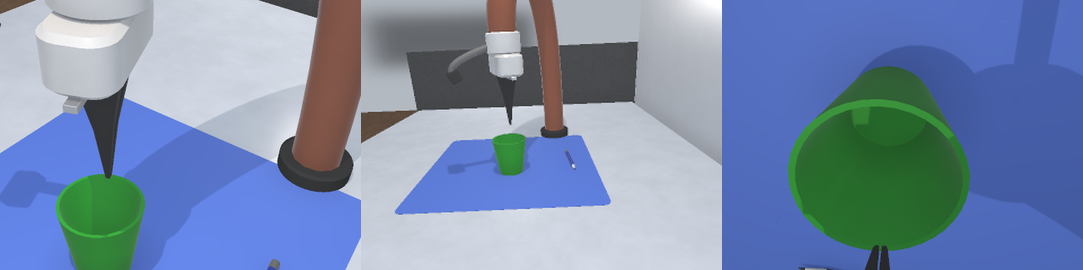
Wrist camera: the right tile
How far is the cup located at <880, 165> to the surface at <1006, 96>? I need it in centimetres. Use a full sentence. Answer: The direct distance between the cup located at <880, 165> and the surface at <1006, 96> works out to 8.7 cm.
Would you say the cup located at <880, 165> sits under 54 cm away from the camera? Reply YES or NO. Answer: YES
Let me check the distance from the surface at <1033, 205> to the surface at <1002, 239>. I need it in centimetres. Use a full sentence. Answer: The surface at <1033, 205> and the surface at <1002, 239> sit about 3.7 cm from each other.
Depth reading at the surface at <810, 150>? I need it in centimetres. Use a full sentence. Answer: The surface at <810, 150> has a depth from the camera of 17.7 cm.
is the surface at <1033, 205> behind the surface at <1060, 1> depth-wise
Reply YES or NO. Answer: YES
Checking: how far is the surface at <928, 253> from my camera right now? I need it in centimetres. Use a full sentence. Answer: Measured from the camera, the surface at <928, 253> is 29.1 cm away.
